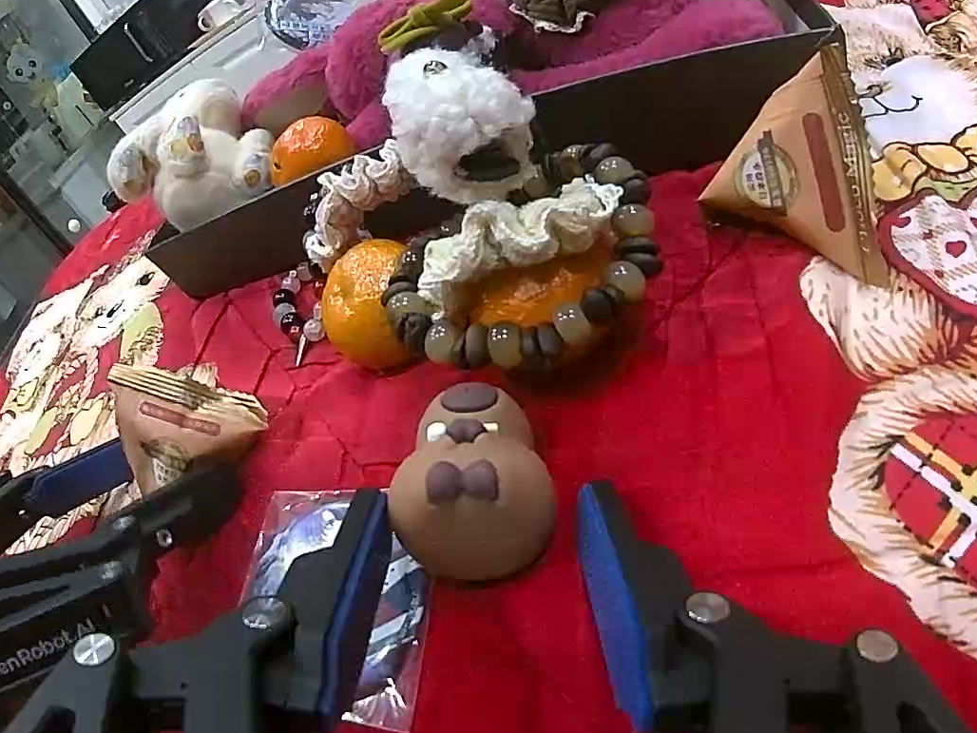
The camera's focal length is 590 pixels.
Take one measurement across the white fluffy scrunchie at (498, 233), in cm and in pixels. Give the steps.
True size ≈ 5.2 cm
Edge pixels: (420, 277), (619, 187)
Size in pixels = √((619 - 420)² + (277 - 187)²) = 218 px
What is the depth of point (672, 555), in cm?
8.8
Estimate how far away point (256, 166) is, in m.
0.260
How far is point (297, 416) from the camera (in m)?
0.188
